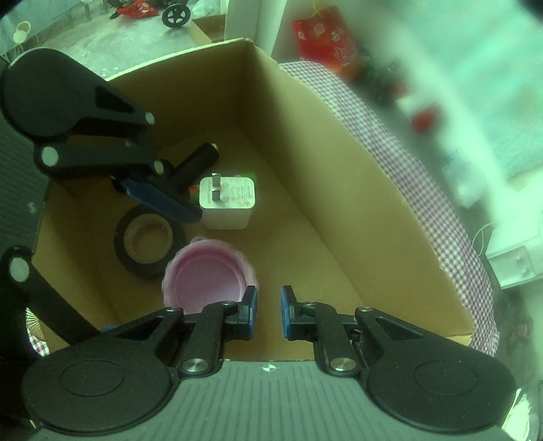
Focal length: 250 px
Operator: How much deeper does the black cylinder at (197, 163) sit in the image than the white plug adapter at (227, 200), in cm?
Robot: 4.8 centimeters, approximately.
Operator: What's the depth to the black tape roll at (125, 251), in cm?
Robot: 18.8 centimeters, roughly.
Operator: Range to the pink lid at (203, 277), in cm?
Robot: Approximately 19.3 centimeters.
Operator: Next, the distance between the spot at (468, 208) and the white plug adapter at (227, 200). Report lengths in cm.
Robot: Straight line: 126.3 centimeters.
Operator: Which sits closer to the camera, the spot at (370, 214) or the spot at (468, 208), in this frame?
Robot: The spot at (370, 214) sits closer.
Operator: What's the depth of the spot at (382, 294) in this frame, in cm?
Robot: Roughly 19.6 centimeters.
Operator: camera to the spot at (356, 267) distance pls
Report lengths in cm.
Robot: It's roughly 21.1 centimeters from the lens.
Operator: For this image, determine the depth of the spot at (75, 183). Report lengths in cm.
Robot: 19.0 centimeters, roughly.
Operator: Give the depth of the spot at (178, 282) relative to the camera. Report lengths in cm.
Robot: Roughly 18.7 centimeters.
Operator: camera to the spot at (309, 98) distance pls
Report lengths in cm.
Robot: Somewhere near 16.2 centimeters.
